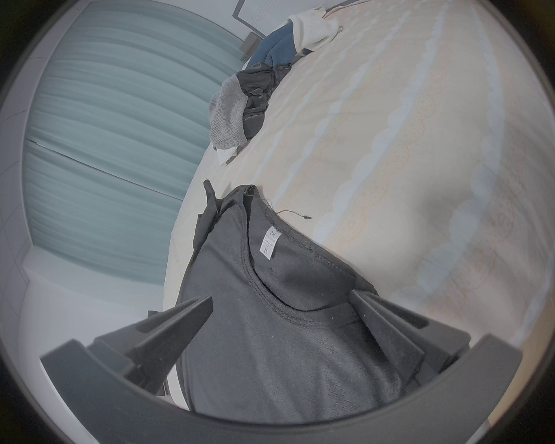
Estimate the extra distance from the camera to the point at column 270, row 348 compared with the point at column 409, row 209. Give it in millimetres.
41 millimeters.
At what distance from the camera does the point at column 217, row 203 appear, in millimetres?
269 millimeters.
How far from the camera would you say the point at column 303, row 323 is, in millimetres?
100 millimeters.
